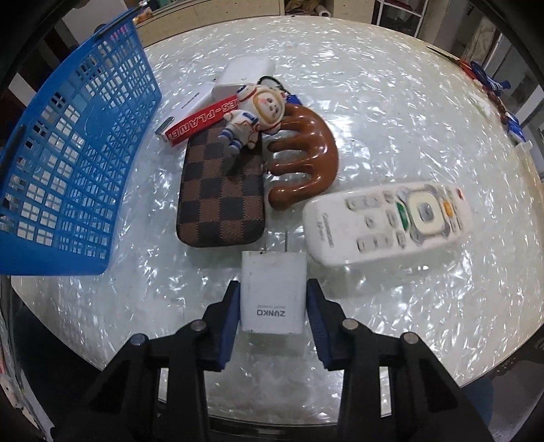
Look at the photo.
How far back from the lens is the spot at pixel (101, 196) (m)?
Depth: 0.126 meters.
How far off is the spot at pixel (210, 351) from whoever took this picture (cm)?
6.5 centimeters, roughly.
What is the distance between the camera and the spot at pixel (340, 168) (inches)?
Maybe 5.8 inches.
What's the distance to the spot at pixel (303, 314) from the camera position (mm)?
It's about 102 millimeters away.
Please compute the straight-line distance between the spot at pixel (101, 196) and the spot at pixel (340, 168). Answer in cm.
It's about 19.3 centimeters.
